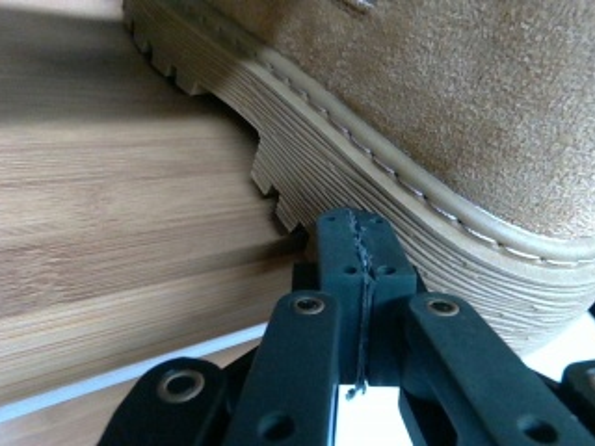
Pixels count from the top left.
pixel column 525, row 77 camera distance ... 10 cm
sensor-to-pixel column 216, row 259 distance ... 13 cm
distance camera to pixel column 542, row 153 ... 10 cm
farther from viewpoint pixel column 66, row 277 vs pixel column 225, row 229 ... Pixel column 225, row 229
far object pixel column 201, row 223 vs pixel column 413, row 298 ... Pixel column 201, row 223
